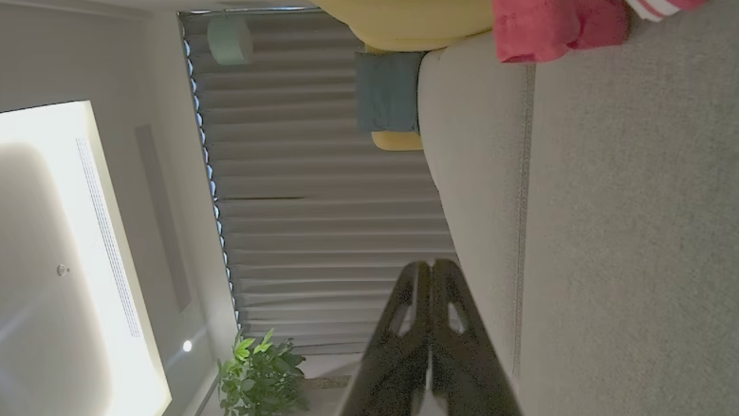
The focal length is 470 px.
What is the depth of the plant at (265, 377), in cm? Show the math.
Actual size ≈ 66.2 cm
Edges: (225, 412), (294, 353)
Apparent size = sqrt((294 - 225)^2 + (412 - 353)^2) = 91 px
Depth = focal length * actual size / apparent size = 470 * 66.2 / 91 = 341.9 cm
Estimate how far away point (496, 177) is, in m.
0.689
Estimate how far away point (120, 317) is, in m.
3.276
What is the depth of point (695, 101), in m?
0.172
